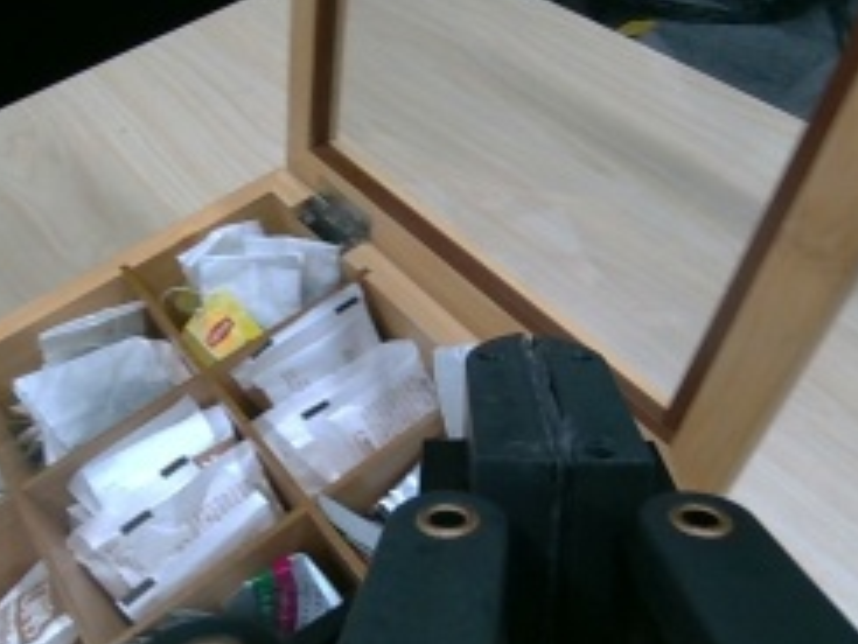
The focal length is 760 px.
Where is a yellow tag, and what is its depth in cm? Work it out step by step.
Location: (222, 327)
Opposite edges: (191, 344), (244, 309)
Size in pixels = √((244 - 191)² + (344 - 309)²) = 64 px
Physical size ≈ 2.6 cm
Depth = focal length · physical size / size in pixels = 760 · 2.6 / 64 = 30.9 cm
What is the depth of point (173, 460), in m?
0.258
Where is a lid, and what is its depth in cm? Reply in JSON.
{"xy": [429, 61], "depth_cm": 28.2}
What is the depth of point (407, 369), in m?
0.278
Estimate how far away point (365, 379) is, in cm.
27.3
